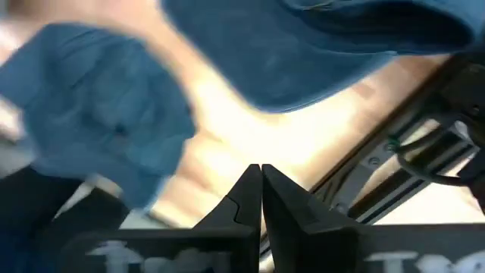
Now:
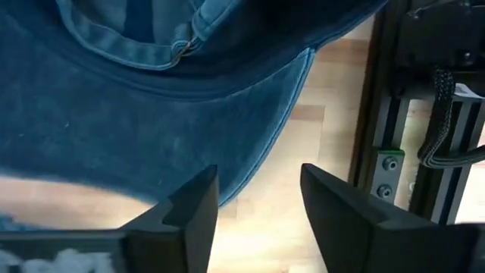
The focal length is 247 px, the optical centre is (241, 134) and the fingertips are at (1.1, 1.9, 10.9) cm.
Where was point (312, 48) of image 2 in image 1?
[397, 52]
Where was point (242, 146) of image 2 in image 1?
[310, 86]
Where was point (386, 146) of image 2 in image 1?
[395, 137]
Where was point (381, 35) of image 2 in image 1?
[445, 69]
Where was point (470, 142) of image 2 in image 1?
[442, 169]
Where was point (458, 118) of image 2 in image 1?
[449, 148]
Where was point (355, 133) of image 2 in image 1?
[381, 119]
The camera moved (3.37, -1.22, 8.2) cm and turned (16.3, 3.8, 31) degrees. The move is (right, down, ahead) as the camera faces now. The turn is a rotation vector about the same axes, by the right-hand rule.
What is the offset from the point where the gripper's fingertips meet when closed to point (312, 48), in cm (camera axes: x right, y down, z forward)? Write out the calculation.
In image 1: (397, 52)
Lens distortion: small, but there's too little parallax to triangulate reliably
Estimated depth ≈ 12.2 cm
Right of the camera = (x − centre x) × depth ÷ focal length = (312 − 241) × 12.2 ÷ 247 = 3.5 cm
Down from the camera = (y − centre y) × depth ÷ focal length = (48 − 134) × 12.2 ÷ 247 = -4.2 cm
Offset = (right, down, depth) − fingertips = (3.5, -4.2, 12.2) − (1.1, 1.9, 10.9) = (2.4, -6.1, 1.3) cm
Between the fingers? no
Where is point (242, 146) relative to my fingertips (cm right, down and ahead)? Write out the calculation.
In image 1: (310, 86)
Lens distortion: small
Without the rotation = (310, 86) rotated by (-16.3, -3.8, -31) degrees = (277, 131)
Shift in x = 277 − 242 = 35 px
Pixels from centre = 277 − 241 = 36 px
Depth = (focal length × move right − pixels from centre × move ahead) ÷ shift = (247 × 3.37 − 36 × 8.2) ÷ 35 = (832.39 − 295.2) ÷ 35 = 537.19 ÷ 35 = 15.3 cm
Right of the camera = (x − centre x) × depth ÷ focal length = (242 − 241) × 15.3 ÷ 247 = 0.1 cm
Down from the camera = (y − centre y) × depth ÷ focal length = (146 − 134) × 15.3 ÷ 247 = 0.7 cm
Offset = (right, down, depth) − fingertips = (0.1, 0.7, 15.3) − (1.1, 1.9, 10.9) = (-1.0, -1.2, 4.4) cm
Between the fingers? no
